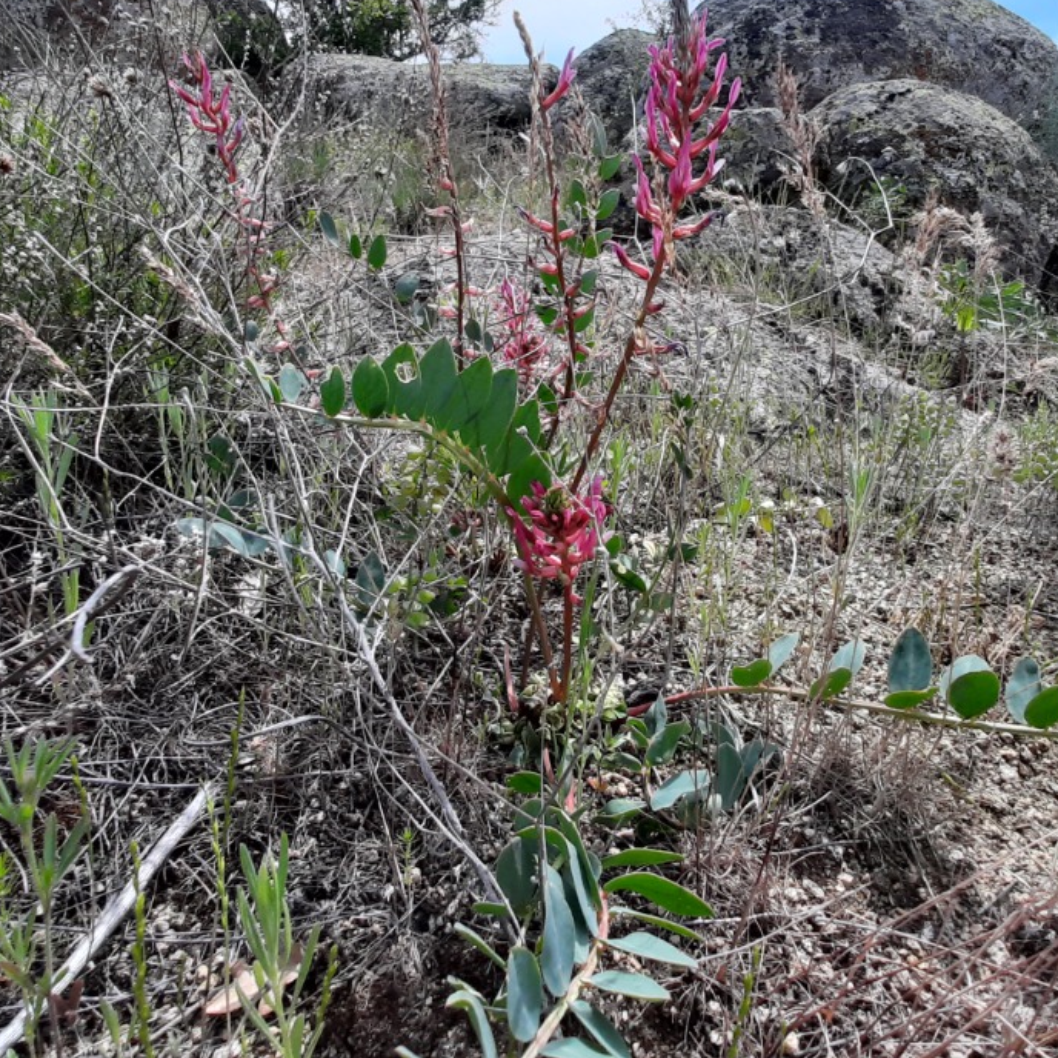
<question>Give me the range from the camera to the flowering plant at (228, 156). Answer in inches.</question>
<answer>24.7 in</answer>
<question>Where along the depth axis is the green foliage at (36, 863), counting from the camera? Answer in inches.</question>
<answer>16.3 in</answer>
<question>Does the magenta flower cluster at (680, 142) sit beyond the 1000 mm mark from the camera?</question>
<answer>No</answer>
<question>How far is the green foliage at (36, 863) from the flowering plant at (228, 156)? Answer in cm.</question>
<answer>38.7 cm</answer>
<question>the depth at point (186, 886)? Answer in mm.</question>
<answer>498 mm</answer>
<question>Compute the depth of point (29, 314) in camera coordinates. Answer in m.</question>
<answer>0.732 m</answer>
